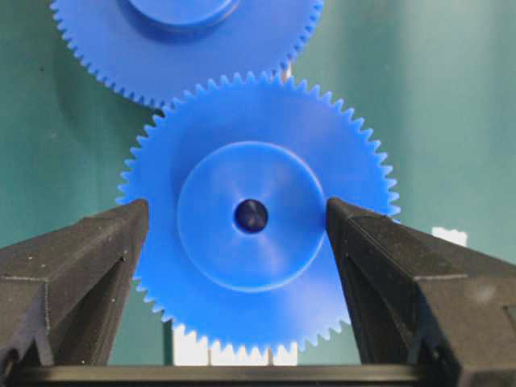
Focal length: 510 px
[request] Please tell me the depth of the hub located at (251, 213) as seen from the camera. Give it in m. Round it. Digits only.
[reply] 0.17
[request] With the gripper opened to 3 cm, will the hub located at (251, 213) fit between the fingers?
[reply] Yes.
